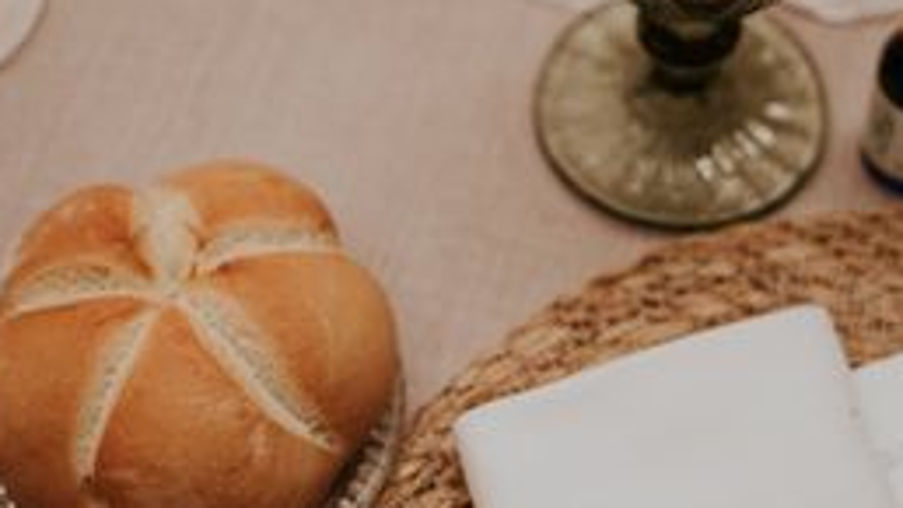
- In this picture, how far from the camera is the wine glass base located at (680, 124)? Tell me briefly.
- Estimated at 0.707 m.
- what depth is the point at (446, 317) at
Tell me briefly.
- Estimated at 0.678 m.
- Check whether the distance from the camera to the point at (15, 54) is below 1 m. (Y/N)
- Y.
